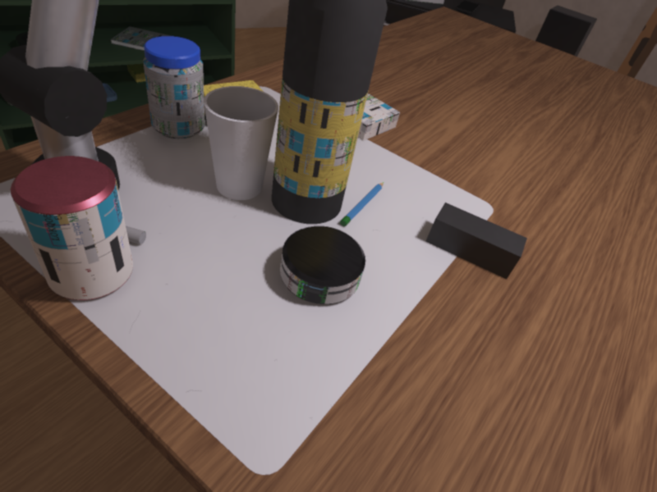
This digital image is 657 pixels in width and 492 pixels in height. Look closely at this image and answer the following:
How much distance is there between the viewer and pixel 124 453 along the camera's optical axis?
113.2 centimetres

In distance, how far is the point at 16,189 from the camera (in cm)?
34.2

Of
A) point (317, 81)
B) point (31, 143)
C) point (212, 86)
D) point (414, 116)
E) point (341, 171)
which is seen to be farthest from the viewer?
point (414, 116)

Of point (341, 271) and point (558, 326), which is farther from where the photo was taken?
point (558, 326)

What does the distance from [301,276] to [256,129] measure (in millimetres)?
165

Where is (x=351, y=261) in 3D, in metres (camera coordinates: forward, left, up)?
(0.449, -0.023, -0.016)

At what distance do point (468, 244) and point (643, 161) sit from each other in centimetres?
49.8

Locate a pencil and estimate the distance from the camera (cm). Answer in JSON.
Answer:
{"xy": [360, 205], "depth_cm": 55.9}

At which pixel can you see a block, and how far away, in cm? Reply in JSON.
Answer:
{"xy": [476, 240], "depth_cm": 50.8}

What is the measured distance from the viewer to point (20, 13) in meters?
1.491

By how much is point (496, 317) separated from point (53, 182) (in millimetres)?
427

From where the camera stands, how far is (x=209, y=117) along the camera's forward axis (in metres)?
0.472

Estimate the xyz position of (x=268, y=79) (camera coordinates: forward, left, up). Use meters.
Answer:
(0.787, 0.105, 0.291)

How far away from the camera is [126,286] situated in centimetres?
42.8

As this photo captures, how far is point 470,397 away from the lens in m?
0.402

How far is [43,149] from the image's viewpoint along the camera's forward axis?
18.03 inches

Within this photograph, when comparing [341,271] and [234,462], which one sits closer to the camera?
[234,462]

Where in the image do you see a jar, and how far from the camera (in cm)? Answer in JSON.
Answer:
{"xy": [174, 86], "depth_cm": 55.8}

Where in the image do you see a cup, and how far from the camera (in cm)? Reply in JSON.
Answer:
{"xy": [240, 138], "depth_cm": 47.5}

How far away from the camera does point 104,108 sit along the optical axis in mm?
449

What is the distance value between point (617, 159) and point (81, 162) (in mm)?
814
